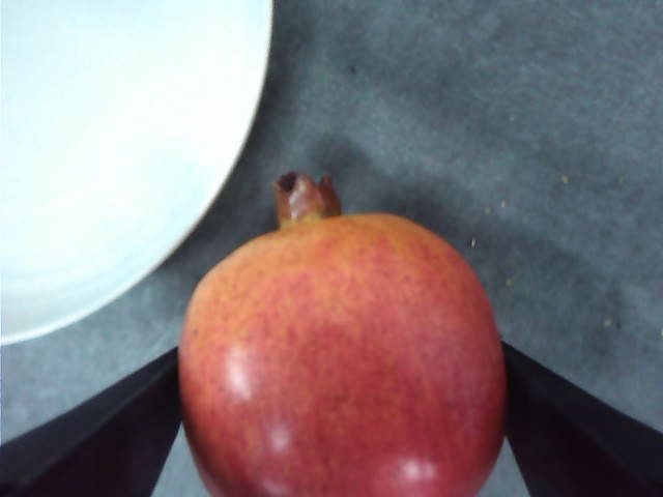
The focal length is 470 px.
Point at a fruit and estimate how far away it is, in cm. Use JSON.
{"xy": [342, 362], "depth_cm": 8.0}
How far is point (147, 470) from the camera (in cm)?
10.1
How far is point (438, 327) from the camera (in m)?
0.085
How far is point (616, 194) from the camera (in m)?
0.142
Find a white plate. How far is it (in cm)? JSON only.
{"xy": [130, 95], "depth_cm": 15.3}
